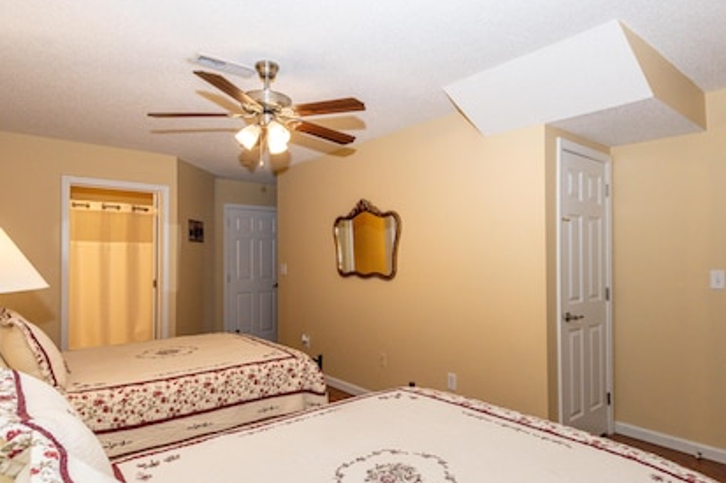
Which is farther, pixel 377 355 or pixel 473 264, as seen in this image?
pixel 377 355

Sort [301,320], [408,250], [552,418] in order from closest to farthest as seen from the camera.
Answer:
[552,418] → [408,250] → [301,320]

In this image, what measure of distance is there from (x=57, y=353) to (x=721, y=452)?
401 cm

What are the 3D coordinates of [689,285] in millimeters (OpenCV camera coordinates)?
(2189, 300, 3028)

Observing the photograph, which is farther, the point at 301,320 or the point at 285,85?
the point at 301,320

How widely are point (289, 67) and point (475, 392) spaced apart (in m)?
2.52

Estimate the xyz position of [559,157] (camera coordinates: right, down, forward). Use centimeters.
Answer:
(131, -55, 308)

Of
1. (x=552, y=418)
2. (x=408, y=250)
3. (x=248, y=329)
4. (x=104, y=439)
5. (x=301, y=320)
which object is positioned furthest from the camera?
(x=248, y=329)

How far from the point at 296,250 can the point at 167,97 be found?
2313 millimetres

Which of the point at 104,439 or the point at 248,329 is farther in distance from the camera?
the point at 248,329

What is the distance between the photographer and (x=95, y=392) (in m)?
2.43

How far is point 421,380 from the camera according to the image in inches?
148

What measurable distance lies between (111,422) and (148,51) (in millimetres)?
1957

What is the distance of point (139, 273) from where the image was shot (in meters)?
5.18

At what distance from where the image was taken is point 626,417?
331 centimetres

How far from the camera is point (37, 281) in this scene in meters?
1.91

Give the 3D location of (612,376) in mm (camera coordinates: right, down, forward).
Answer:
(1880, 1022, 3389)

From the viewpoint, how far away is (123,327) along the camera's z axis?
16.5 feet

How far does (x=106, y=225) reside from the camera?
16.5 feet

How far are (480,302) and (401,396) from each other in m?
1.35

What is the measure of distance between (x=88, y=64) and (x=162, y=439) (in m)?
2.16

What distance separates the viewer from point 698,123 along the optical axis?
114 inches

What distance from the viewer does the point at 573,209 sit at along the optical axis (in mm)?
3172
